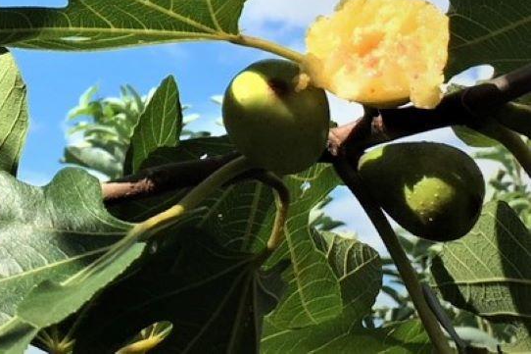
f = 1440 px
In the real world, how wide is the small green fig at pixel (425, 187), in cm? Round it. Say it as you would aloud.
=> three centimetres
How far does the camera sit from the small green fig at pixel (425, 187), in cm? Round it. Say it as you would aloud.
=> fifty centimetres
